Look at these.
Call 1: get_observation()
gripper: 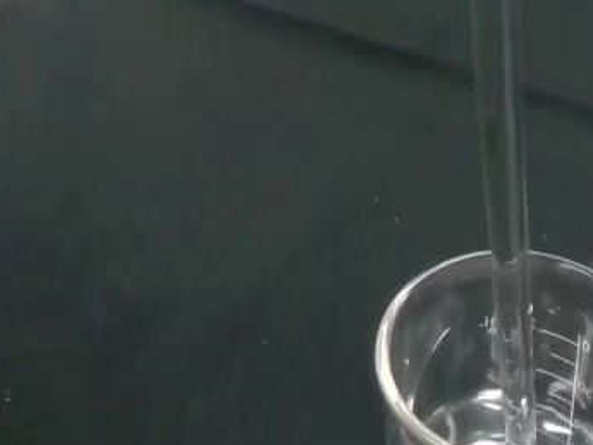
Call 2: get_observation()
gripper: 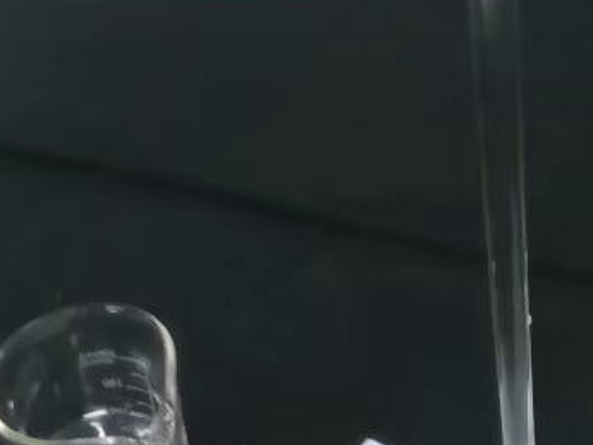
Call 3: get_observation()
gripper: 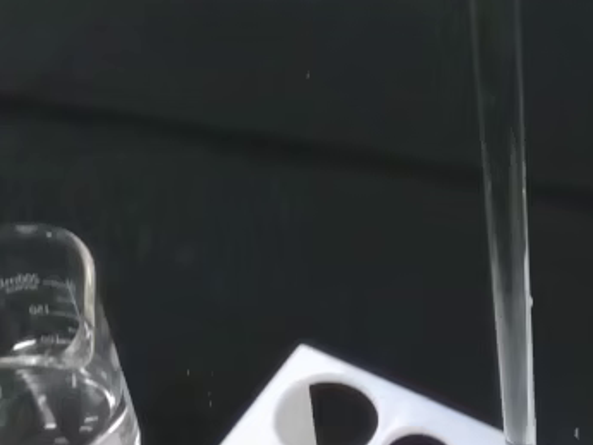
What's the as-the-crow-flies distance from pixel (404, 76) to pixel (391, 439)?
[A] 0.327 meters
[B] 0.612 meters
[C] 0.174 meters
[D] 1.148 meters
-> [A]
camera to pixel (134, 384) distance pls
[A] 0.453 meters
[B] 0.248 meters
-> [A]
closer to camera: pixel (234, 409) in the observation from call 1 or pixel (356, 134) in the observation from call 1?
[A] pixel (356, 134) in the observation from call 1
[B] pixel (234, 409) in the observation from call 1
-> [B]
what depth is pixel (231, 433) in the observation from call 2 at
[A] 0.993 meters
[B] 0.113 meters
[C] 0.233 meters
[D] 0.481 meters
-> [D]
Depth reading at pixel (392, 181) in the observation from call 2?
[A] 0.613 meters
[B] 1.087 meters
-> [A]
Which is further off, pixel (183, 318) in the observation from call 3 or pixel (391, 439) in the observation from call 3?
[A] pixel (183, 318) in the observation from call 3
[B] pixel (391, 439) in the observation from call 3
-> [A]
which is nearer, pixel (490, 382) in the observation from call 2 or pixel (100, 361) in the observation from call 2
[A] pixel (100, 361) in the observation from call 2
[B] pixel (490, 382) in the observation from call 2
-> [A]
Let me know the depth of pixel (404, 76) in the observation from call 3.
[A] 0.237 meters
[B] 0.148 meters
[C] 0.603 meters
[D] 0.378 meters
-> [C]
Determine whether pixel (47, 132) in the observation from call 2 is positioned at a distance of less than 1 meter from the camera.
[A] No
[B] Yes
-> [B]
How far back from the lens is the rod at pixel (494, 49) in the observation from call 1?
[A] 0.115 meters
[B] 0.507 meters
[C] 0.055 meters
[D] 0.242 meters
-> [B]
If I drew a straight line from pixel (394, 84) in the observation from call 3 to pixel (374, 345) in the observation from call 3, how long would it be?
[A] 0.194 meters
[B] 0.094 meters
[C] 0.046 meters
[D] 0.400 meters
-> [A]
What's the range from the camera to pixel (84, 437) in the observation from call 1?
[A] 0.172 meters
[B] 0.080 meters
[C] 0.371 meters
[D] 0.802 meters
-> [C]
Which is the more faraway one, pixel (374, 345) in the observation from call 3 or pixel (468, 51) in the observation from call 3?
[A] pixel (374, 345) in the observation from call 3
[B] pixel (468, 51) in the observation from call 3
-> [B]
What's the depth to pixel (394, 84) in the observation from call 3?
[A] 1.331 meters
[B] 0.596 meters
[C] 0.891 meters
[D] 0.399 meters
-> [B]
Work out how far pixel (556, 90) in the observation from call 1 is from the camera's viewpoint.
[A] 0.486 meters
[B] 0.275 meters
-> [A]
